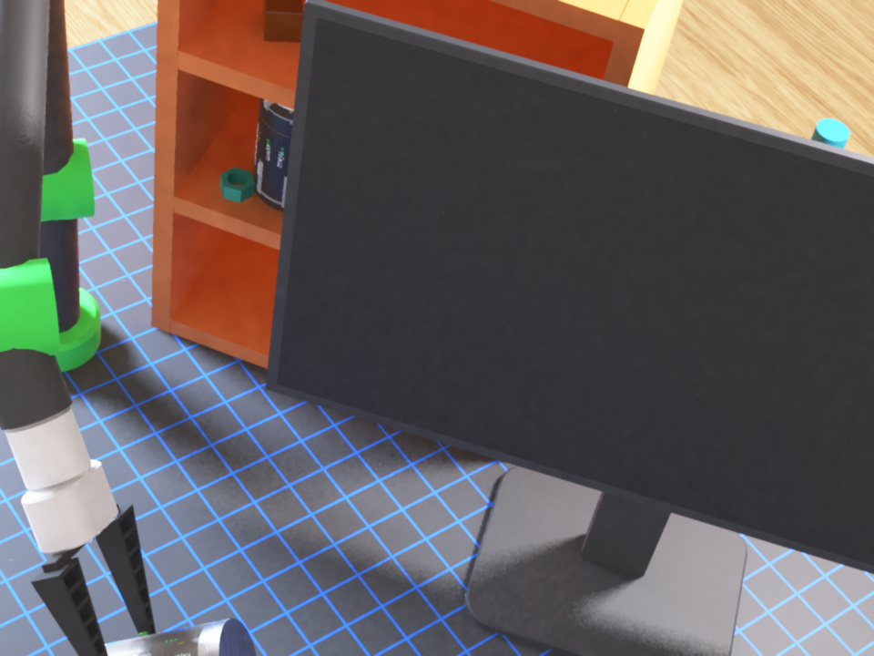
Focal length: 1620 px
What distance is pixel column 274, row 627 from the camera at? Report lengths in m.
Approximately 1.28 meters.

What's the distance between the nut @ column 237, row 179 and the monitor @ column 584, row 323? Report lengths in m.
Approximately 0.36 meters.

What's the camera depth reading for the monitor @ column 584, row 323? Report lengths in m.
Approximately 1.15 meters.

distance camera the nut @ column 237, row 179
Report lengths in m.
Approximately 1.36 meters.

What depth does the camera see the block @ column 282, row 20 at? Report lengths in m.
Approximately 1.24 meters.

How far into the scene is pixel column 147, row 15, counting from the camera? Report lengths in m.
Approximately 3.15 meters.

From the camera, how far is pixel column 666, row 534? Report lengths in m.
Approximately 1.39 meters.

